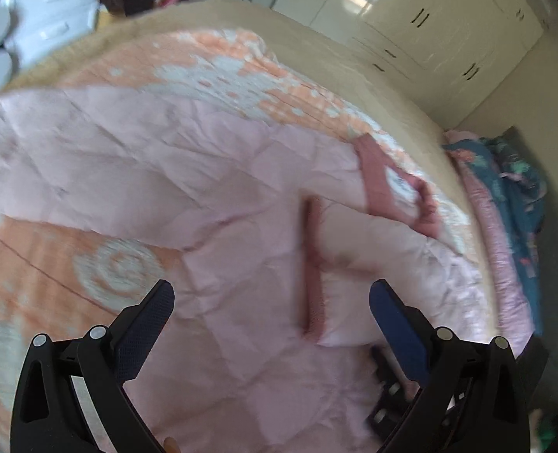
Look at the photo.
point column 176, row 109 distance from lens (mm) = 211
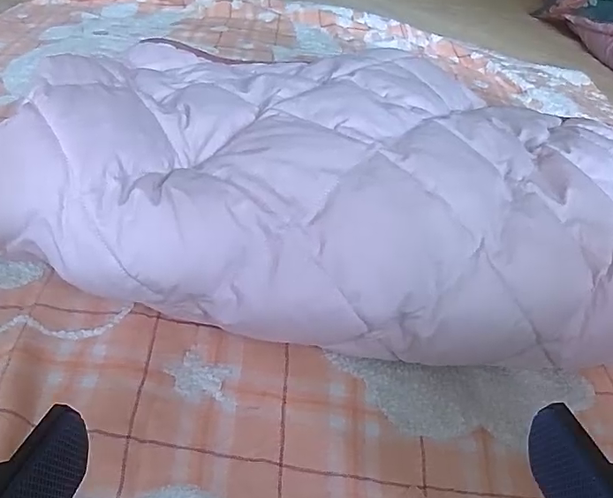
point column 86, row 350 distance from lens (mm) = 278
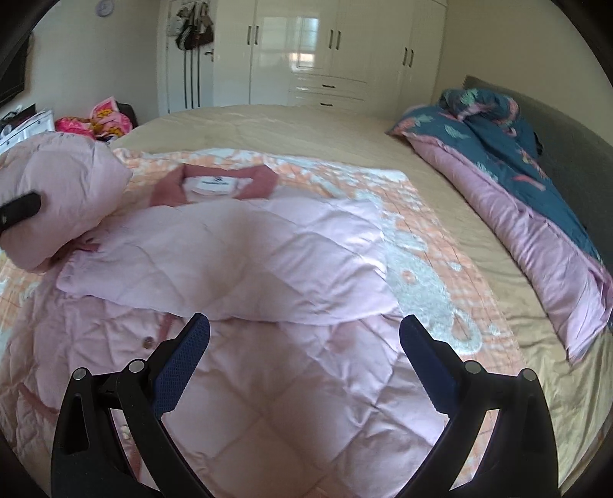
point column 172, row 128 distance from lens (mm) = 842
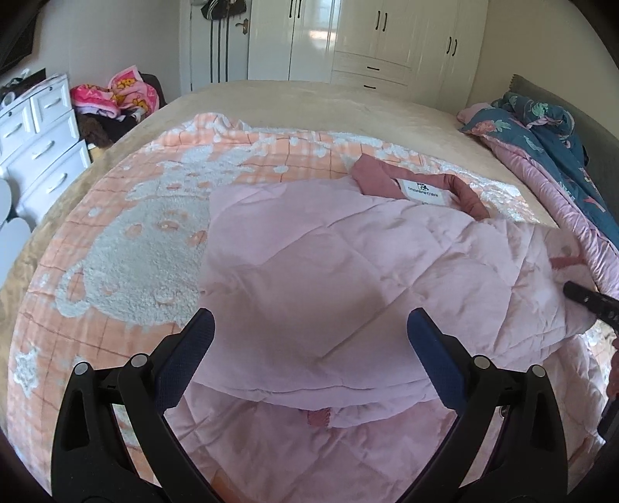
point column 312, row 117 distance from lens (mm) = 611
